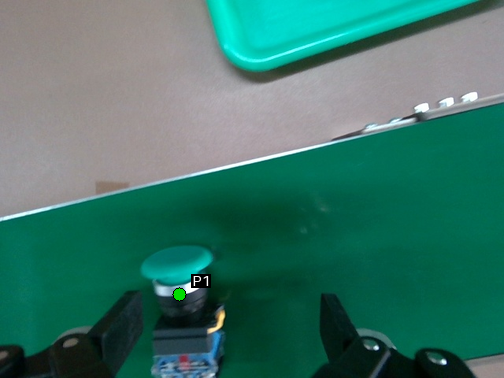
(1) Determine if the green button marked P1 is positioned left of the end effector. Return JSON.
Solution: {"estimate": true}
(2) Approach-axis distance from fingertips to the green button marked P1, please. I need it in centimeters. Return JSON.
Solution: {"estimate_cm": 0.8}
